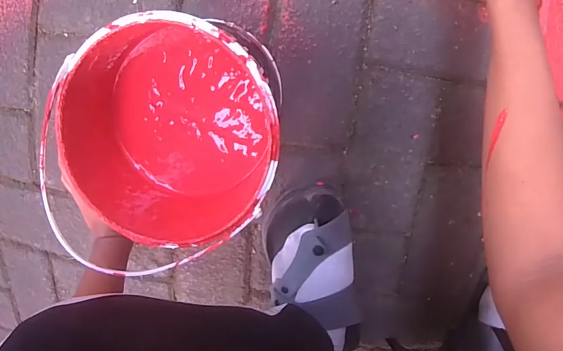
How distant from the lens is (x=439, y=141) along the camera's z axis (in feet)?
1.564

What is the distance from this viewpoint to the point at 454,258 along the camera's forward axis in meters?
0.532

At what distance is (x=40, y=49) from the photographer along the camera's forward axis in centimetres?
46.1

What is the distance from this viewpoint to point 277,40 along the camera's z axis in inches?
17.47

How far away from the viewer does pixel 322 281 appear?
48.9 centimetres

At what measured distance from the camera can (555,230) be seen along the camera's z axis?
25.9cm

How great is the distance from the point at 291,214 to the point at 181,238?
188 mm

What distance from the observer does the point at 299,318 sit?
0.468 m

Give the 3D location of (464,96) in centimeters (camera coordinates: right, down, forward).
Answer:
(21.8, -9.5, 45.5)

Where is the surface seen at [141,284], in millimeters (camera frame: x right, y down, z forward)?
(-208, 158, 565)

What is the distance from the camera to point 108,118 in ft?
1.265

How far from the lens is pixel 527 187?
274 mm

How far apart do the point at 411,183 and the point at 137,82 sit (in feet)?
1.116

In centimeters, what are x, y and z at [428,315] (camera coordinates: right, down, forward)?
(21.2, 21.5, 56.8)
